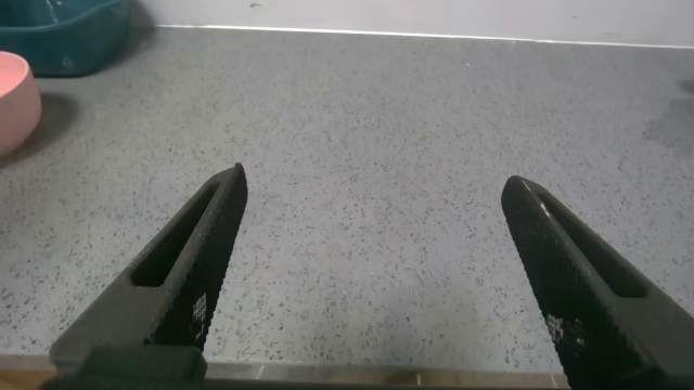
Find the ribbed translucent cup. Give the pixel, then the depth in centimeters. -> I can't spot any ribbed translucent cup.
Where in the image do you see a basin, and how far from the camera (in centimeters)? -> (54, 31), 42.4cm
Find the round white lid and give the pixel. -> I don't see a round white lid.
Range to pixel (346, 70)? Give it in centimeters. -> about 52.2cm
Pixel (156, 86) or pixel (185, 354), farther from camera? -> pixel (156, 86)
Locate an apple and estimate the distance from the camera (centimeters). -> I don't see the apple anywhere in the frame.
